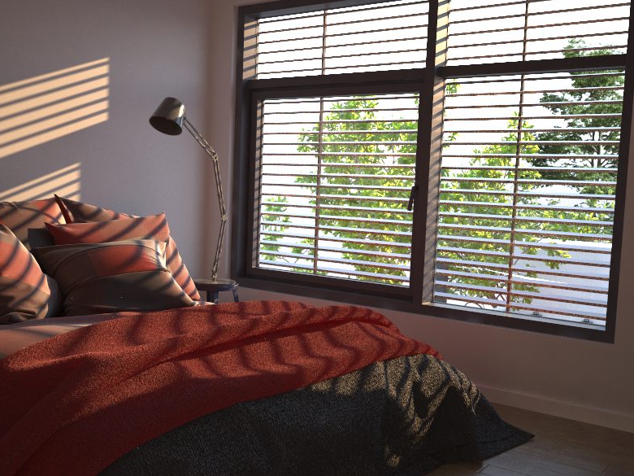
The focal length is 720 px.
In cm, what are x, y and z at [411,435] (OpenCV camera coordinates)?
(38, 79, 288)

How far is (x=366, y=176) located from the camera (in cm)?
458

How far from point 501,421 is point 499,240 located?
1.08 metres

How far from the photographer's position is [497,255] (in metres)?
4.09

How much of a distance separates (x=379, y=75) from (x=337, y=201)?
849mm

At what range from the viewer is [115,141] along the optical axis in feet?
14.7

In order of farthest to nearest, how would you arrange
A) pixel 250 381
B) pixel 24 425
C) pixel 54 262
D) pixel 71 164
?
pixel 71 164
pixel 54 262
pixel 250 381
pixel 24 425

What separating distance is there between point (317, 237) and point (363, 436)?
2385 mm

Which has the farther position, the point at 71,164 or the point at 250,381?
the point at 71,164

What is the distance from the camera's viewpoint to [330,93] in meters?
4.67

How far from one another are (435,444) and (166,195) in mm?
2638

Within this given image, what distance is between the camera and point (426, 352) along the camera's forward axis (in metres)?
3.22

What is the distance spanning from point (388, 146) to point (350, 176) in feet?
1.09

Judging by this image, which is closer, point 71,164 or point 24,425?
point 24,425

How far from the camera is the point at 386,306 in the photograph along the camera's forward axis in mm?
4382

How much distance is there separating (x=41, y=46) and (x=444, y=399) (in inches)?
114

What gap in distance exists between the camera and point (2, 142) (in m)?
3.89

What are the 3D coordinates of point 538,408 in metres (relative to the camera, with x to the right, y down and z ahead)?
(1.17, 0.90, 3.78)

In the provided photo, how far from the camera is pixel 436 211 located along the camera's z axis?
4.29 m

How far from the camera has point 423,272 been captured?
423 cm

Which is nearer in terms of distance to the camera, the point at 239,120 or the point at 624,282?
the point at 624,282

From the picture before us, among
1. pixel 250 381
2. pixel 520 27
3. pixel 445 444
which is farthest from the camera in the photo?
pixel 520 27

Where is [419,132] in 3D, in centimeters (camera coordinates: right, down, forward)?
(61, -63, 430)
